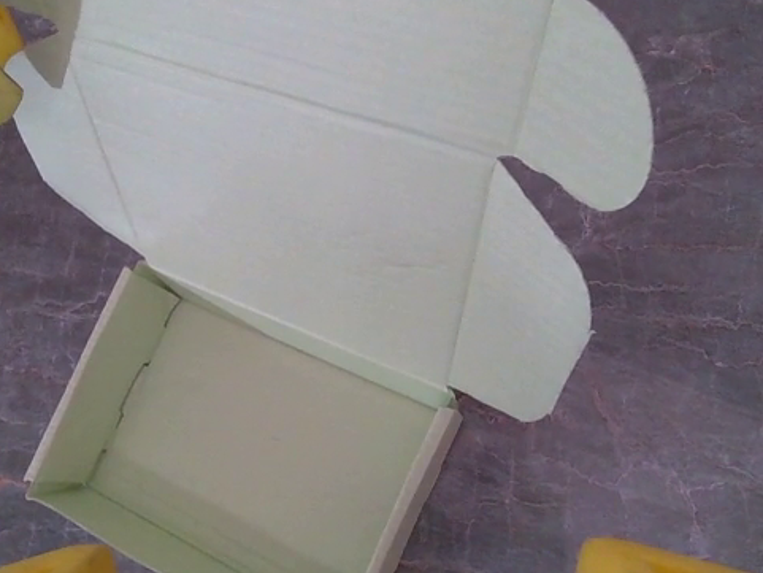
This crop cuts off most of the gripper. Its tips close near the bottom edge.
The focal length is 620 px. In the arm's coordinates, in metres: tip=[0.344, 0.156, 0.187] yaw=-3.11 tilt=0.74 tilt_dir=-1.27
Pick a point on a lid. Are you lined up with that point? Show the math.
Lid: at (287, 151)
Spot straight below the gripper: (442, 523)
Error right in the picture ≈ -0.027 m
Error up in the picture ≈ 0.103 m
Picture right, in the arm's axes = (cos(yaw), sin(yaw)) = (cos(-3.11), sin(-3.11)) = (-1.000, -0.032)
Picture up, in the arm's axes = (-sin(yaw), cos(yaw)) = (0.032, -1.000)
Move = error right * picture right + error up * picture up = -0.027 * (-1.000, -0.032) + 0.103 * (0.032, -1.000) = (0.030, -0.102) m
Goal = tip + move = (0.344, 0.156) + (0.030, -0.102) = (0.374, 0.054) m
Length of the move = sqrt(0.030^2 + (-0.102)^2) = 0.106 m
Lined up (within 0.02 m)? 0.106 >= 0.02, so no
